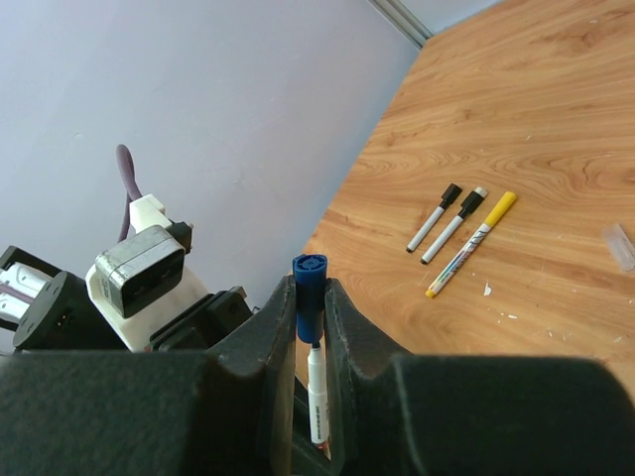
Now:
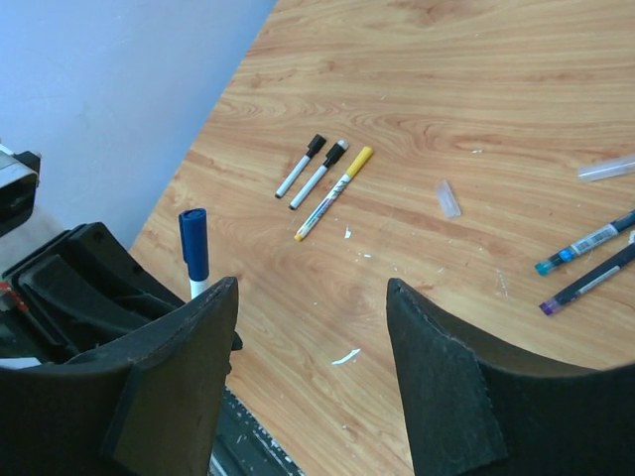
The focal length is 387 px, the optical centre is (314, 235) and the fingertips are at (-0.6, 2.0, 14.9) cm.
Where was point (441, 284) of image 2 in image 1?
[619, 358]
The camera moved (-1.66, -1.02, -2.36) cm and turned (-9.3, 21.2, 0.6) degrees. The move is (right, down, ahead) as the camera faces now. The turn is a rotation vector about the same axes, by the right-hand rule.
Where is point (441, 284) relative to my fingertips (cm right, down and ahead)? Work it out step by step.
In image 1: (619, 358)
Lens distortion: small, but the shift is too small to rely on once the turn is undone
Depth ≈ 35.0 cm
Right of the camera = (x − centre x) × depth / focal length = (441 − 314) × 35.0 / 387 = 11.5 cm
Down from the camera = (y − centre y) × depth / focal length = (284 − 235) × 35.0 / 387 = 4.4 cm
Offset = (right, down, depth) − fingertips = (11.5, 4.4, 35.0) − (-0.6, 2.0, 14.9) = (12.1, 2.4, 20.1) cm
Between the fingers? no
